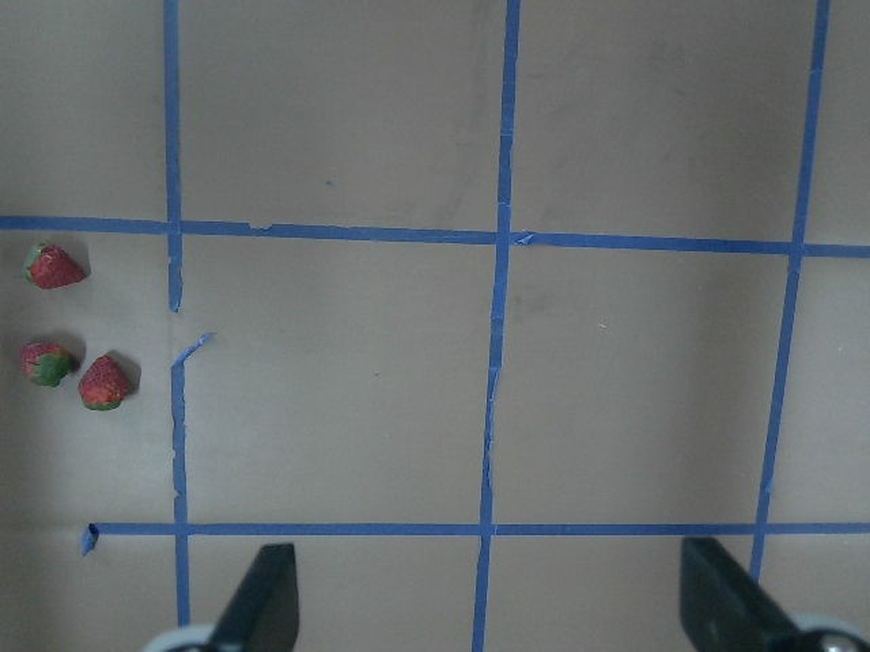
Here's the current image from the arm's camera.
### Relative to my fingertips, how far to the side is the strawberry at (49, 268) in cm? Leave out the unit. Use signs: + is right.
-28.2

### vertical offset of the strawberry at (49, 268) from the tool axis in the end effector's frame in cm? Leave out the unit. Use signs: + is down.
-7.0

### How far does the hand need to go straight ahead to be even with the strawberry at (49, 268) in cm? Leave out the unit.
27.8

